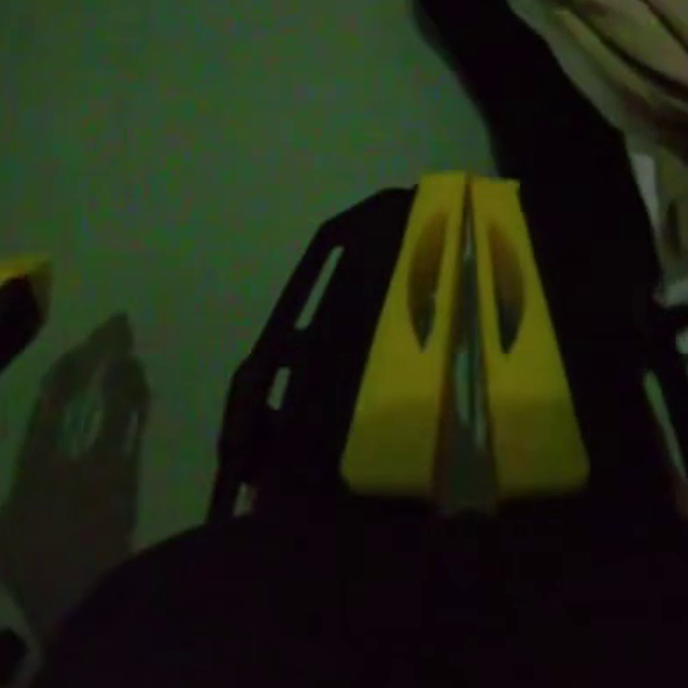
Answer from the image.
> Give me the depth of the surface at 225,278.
Approximately 327 mm.
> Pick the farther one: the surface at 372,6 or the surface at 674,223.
The surface at 372,6 is the more distant one.
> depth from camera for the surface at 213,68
I'd estimate 421 mm.
